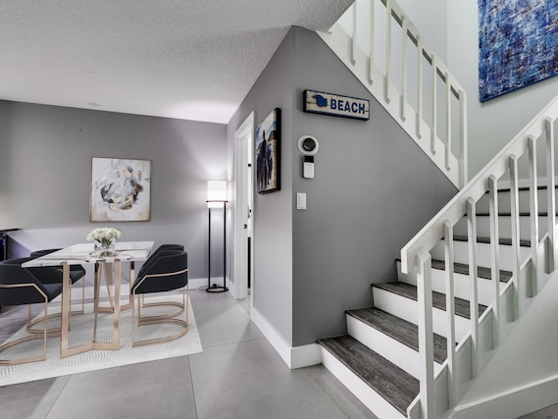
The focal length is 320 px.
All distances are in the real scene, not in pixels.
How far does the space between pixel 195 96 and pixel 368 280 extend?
2.94 m

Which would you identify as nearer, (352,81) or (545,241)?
(545,241)

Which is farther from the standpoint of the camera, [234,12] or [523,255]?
[234,12]

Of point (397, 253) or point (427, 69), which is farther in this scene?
point (427, 69)

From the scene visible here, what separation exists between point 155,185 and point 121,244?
4.40ft

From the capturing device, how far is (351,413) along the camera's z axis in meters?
1.80

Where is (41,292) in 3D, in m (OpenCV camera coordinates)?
(-1.84, 0.65, 2.54)

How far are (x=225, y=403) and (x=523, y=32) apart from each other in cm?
426

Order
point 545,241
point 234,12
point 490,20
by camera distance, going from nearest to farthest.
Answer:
point 545,241 → point 234,12 → point 490,20

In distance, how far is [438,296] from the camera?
222 cm

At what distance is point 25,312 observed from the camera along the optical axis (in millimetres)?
3671

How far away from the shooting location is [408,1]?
13.6 ft

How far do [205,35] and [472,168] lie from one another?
3.26m

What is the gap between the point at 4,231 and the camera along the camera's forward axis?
13.0 ft

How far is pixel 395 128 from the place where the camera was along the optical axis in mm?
2693

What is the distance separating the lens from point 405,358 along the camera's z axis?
1872mm

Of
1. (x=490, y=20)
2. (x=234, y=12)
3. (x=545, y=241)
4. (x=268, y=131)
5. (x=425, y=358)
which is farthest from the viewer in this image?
(x=490, y=20)

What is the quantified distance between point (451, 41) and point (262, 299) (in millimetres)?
4043

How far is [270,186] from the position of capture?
9.12 ft

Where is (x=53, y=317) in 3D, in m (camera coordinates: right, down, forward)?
(-2.38, 1.14, 3.46)

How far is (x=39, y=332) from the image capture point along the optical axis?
9.89ft

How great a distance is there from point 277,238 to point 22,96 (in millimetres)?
3790

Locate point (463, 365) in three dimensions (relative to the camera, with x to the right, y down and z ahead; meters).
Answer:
(0.92, 0.77, 1.56)
